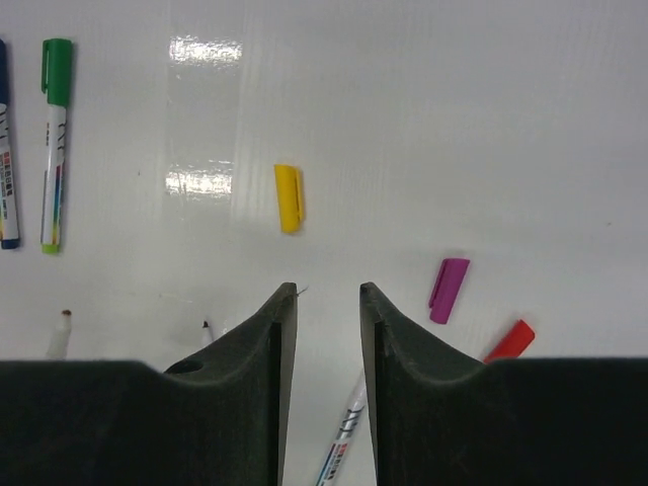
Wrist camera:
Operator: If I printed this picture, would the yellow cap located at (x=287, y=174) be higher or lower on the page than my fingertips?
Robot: Higher
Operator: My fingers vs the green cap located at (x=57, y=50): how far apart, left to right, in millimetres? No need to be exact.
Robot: left: 172
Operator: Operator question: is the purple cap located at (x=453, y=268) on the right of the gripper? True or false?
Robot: True
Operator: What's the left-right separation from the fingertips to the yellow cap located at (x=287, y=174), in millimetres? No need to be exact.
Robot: left: 25
